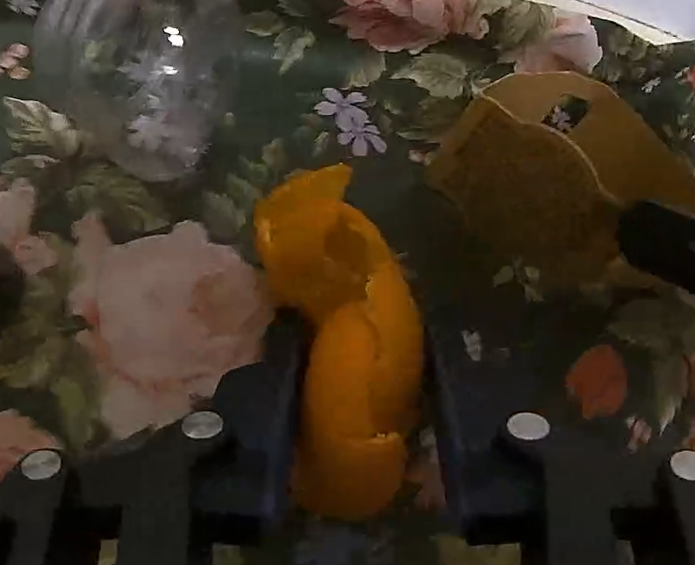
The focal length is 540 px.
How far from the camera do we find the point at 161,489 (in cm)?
6.8

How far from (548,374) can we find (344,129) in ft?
0.334

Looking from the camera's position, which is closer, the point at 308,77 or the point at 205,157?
the point at 205,157

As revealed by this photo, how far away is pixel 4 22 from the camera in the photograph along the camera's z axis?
0.136 metres

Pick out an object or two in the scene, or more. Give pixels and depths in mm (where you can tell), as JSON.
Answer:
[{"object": "clear plastic cup", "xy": [143, 63]}, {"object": "floral tablecloth", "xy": [156, 291], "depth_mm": 131}, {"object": "open brown cardboard box", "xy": [533, 177], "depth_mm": 144}, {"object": "orange peel", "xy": [358, 318], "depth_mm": 105}]

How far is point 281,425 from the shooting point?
0.085 m

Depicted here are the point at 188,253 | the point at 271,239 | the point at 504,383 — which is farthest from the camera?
the point at 188,253

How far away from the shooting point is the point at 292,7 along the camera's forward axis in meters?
0.151

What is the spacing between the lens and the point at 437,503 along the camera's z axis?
0.132m

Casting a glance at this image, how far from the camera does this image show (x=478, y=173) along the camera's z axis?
0.156 m

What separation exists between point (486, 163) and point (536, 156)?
17 mm

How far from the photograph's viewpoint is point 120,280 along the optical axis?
129mm

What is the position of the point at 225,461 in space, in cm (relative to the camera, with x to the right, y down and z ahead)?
(-1.8, 2.8, 7.8)

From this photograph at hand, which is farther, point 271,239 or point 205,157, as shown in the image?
point 205,157

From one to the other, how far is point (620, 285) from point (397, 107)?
0.344 feet

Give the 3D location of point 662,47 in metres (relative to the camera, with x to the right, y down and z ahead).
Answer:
(0.134, -0.095, 0.183)

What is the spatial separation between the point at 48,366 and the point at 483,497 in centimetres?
10.2

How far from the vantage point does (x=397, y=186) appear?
0.550 feet
